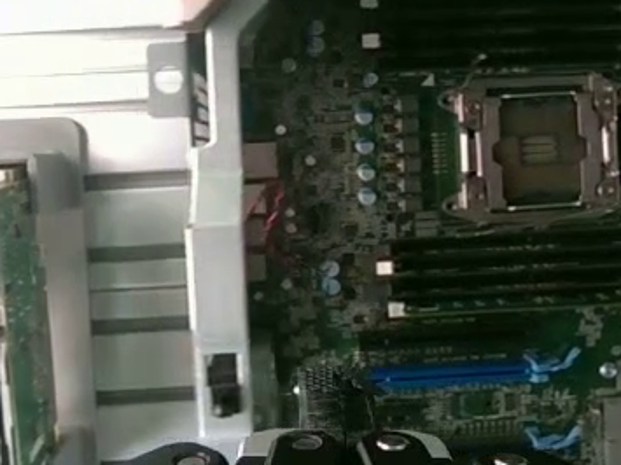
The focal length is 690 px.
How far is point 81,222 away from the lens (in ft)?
1.225

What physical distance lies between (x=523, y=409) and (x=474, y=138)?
0.485ft

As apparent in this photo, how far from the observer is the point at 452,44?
0.351 metres

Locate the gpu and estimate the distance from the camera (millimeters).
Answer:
[18, 329], 309 millimeters

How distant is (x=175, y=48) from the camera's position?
8.57 inches

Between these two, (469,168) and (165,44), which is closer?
(165,44)

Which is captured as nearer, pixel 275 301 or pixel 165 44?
pixel 165 44

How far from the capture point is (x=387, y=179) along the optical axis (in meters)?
0.359

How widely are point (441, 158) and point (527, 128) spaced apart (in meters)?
0.048

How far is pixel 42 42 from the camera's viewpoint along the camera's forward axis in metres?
0.364

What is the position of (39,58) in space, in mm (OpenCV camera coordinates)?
(-147, -94, 365)

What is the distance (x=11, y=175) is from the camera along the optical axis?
314 mm

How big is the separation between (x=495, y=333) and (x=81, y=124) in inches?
9.77

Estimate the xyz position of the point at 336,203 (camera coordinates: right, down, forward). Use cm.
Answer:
(1.4, -1.6, 36.0)

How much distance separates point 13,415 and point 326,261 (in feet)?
0.531

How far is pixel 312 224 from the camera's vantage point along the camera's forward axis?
1.175 ft

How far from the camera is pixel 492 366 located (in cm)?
37.0

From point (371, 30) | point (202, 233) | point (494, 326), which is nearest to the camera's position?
point (202, 233)
